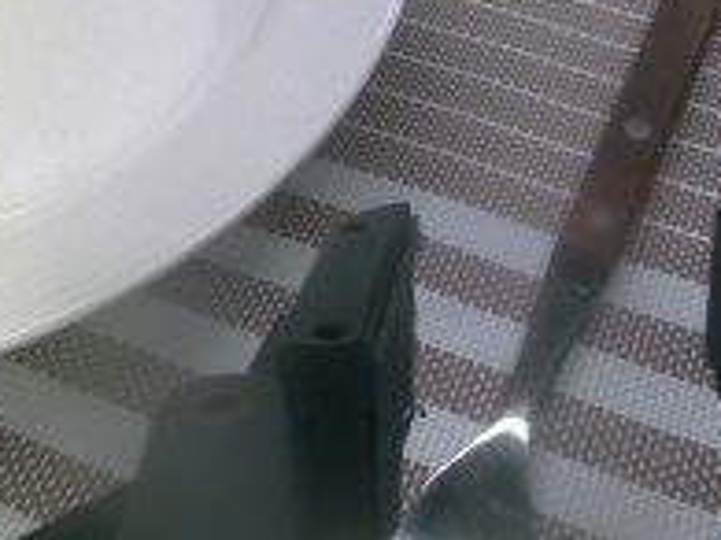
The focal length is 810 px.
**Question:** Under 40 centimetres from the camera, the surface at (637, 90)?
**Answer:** Yep

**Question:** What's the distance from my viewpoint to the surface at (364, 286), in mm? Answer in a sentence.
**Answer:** The range from the camera to the surface at (364, 286) is 81 millimetres.

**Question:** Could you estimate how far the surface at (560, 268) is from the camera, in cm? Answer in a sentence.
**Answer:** In camera coordinates, the surface at (560, 268) has a depth of 16.1 centimetres.

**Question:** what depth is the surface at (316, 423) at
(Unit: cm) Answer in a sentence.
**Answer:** The surface at (316, 423) lies at roughly 7.5 centimetres from the camera.

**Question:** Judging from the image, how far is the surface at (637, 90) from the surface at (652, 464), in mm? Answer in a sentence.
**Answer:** Going straight from the surface at (637, 90) to the surface at (652, 464) covers 87 millimetres.

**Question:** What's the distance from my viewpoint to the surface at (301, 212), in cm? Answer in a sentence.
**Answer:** In this image, the depth of the surface at (301, 212) is roughly 18.0 centimetres.

